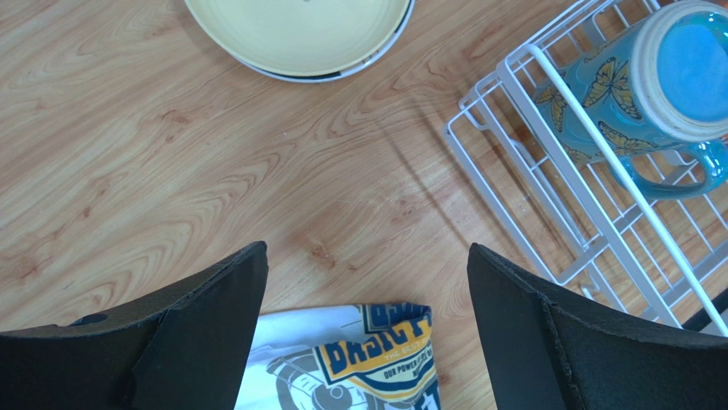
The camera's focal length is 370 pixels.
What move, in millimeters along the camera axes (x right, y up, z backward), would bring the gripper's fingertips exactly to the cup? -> 160, 90, -59
